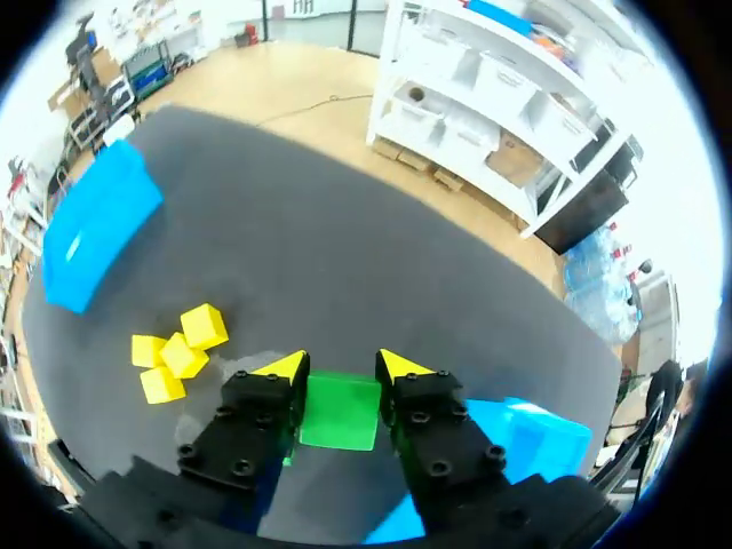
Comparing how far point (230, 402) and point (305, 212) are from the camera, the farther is point (305, 212).
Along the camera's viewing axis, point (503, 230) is 119.1 centimeters out.
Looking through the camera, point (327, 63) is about 187.5 centimeters away.
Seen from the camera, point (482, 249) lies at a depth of 25.2 centimeters.
